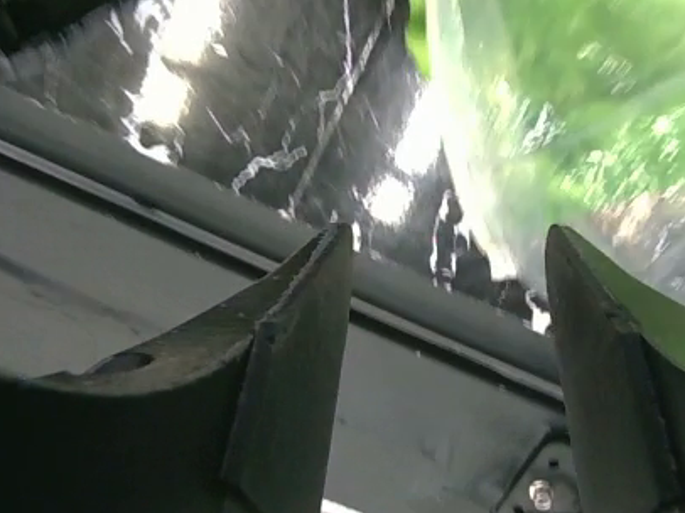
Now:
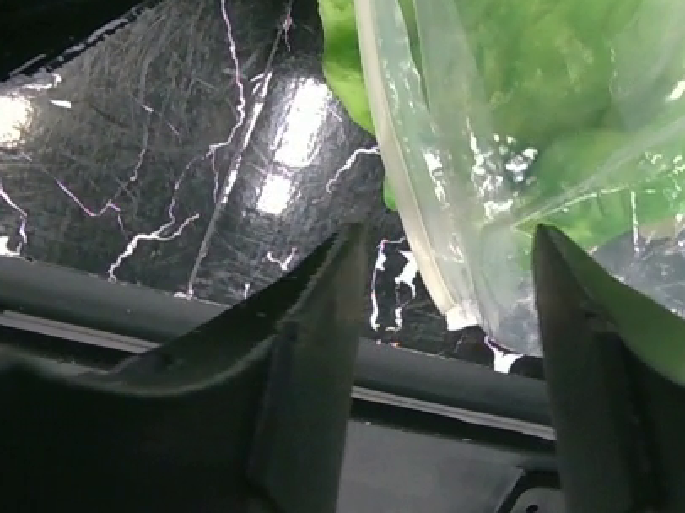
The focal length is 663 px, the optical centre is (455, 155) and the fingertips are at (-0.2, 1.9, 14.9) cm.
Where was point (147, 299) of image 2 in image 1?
[257, 216]
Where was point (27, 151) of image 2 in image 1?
[189, 80]
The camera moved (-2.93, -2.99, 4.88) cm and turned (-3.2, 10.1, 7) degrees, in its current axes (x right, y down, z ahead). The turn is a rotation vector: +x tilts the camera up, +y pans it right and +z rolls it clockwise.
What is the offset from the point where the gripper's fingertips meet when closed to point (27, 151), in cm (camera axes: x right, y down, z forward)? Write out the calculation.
Same point in image 1: (189, 80)
Lens distortion: small
With the camera's turn undone = (189, 80) rotated by (3.2, -10.1, -7) degrees = (28, 77)
Parallax in y = 77 - 151 = -74 px
Pixels from centre = 77 - 155 = -78 px
Depth = (focal length · move down - pixels from centre · move ahead) / parallax = (663 · (-2.99) - (-78) · 4.88) / (-74) = (-1982.37 - (-380.64)) / (-74) = -1601.73 / (-74) = 21.6 cm
Right of the camera ≈ -14.1 cm
Down from the camera ≈ -0.2 cm
Offset = (right, down, depth) - fingertips = (-14.1, -0.2, 21.6) - (-0.2, 1.9, 14.9) = (-13.9, -2.1, 6.7) cm
If I closed now, would that point be between the fingertips? no
